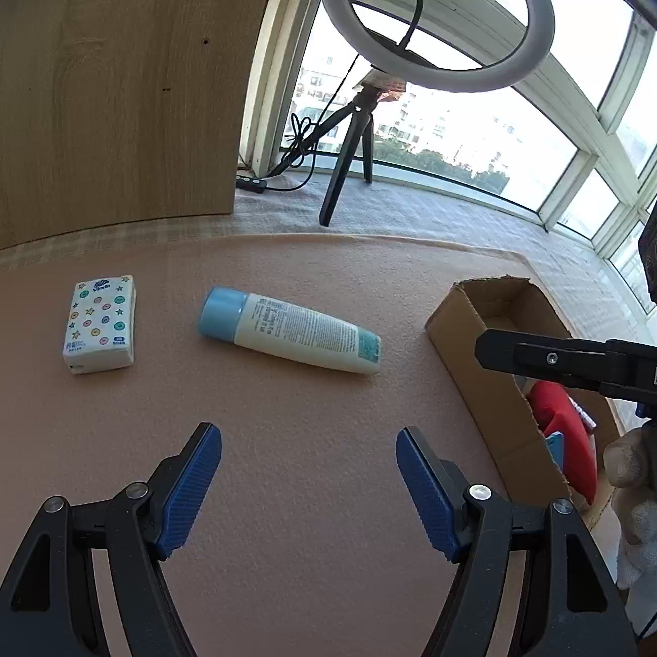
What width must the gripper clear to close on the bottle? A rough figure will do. around 4 centimeters
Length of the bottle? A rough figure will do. around 14 centimeters
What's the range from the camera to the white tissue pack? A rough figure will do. around 18 centimeters
